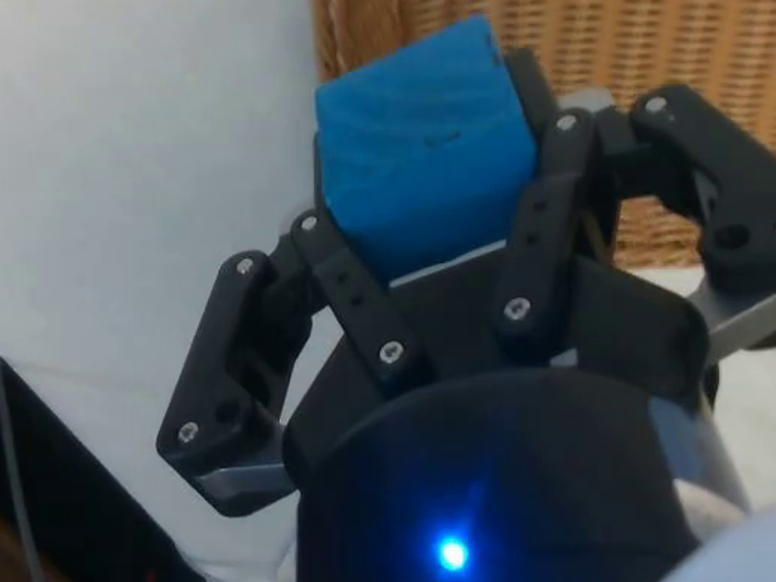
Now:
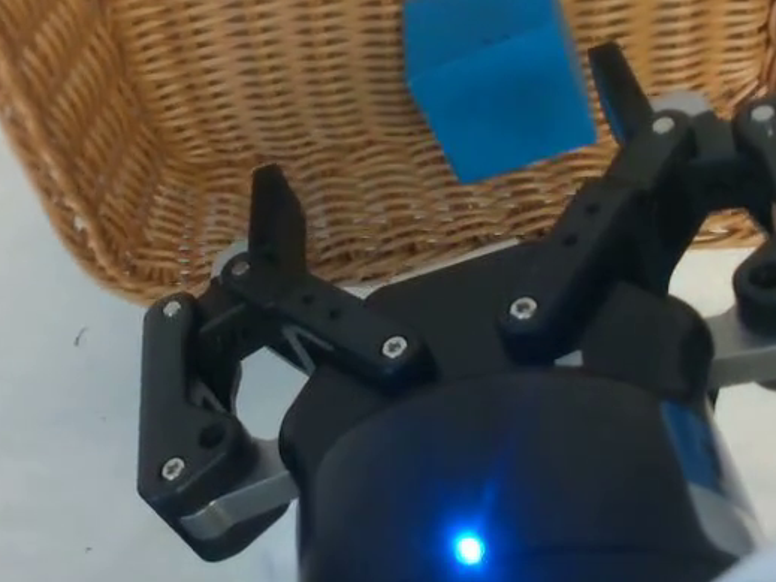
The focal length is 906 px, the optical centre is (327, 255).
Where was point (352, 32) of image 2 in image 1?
[600, 67]
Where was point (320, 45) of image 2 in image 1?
[571, 75]
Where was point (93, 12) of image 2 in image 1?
[396, 34]
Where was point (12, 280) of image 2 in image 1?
[254, 233]
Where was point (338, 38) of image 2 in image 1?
[587, 70]
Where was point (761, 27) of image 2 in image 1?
out of view
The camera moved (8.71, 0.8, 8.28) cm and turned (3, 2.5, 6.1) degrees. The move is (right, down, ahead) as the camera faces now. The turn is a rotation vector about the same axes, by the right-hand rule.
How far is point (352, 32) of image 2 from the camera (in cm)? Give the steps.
In image 1: (600, 67)
Lens distortion: small
With the camera's turn undone = (600, 67) rotated by (-3, -2.5, -6.1) degrees = (537, 93)
Parallax in x = 537 - 352 = 185 px
Pixels from centre = 537 - 327 = 210 px
Depth = (focal length * move right - pixels from centre * move ahead) / parallax = (906 * 8.71 - 210 * 8.28) / 185 = (7891.26 - 1738.8) / 185 = 6152.46 / 185 = 33.3 cm
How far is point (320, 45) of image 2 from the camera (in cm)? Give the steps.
In image 1: (571, 75)
Lens distortion: small
With the camera's turn undone = (571, 75) rotated by (-3, -2.5, -6.1) degrees = (510, 103)
Parallax in x = 510 - 320 = 190 px
Pixels from centre = 510 - 327 = 183 px
Depth = (focal length * move right - pixels from centre * move ahead) / parallax = (906 * 8.71 - 183 * 8.28) / 190 = (7891.26 - 1515.24) / 190 = 6376.02 / 190 = 33.6 cm
